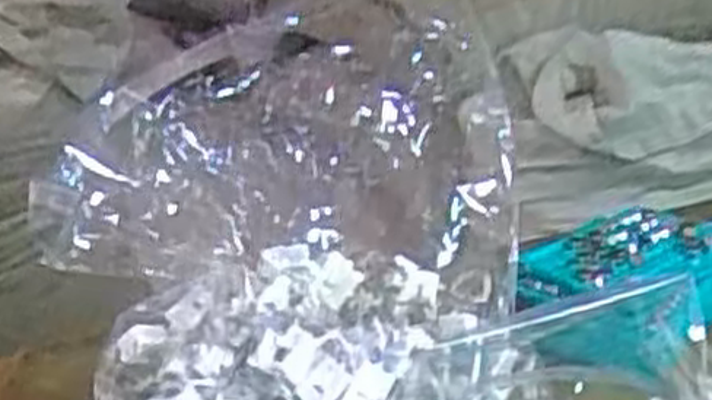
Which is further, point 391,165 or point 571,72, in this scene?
point 571,72

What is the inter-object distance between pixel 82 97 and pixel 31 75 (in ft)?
0.253

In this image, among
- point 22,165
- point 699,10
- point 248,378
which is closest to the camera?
point 248,378

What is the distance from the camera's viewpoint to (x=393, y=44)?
1.910ft

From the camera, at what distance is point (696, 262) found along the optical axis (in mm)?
712

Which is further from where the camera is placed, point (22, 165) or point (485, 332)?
point (22, 165)

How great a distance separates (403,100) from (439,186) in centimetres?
5.1

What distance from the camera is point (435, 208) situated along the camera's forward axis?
0.600m

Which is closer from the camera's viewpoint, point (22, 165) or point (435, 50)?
point (435, 50)

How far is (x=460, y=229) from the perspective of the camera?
1.995 feet

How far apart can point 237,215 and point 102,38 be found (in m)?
0.936

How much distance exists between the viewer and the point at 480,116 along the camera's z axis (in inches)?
23.52

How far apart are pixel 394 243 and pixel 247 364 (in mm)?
109

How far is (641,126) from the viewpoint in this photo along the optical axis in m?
1.847

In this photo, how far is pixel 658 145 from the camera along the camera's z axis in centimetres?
183.9

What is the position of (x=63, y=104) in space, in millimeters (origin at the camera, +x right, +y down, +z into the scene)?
(-357, -117, 1364)

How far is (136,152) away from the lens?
61.1 centimetres

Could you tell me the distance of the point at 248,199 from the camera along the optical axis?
22.74 inches

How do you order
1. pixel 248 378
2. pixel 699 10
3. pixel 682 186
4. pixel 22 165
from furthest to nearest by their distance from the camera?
pixel 699 10 > pixel 682 186 > pixel 22 165 > pixel 248 378

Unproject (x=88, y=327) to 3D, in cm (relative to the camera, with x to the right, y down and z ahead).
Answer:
(-35.1, 16.7, 145.7)

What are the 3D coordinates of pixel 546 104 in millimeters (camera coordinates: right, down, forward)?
(323, -162, 1948)

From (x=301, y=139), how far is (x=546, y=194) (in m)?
1.269

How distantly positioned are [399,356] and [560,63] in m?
1.437
